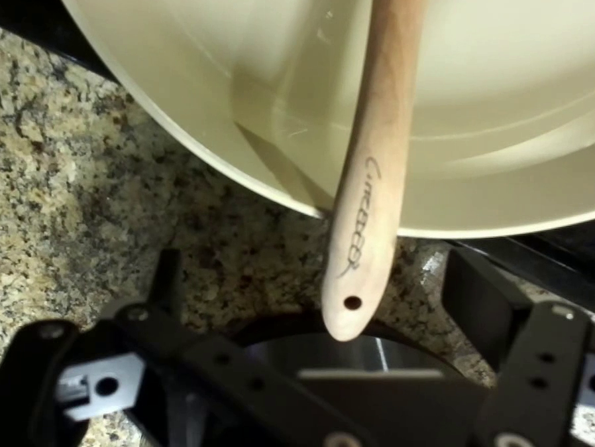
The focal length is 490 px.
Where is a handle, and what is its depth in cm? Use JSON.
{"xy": [368, 201], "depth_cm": 15.4}
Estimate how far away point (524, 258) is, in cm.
24.7
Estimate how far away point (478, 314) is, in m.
0.140
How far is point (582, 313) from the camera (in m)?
0.117
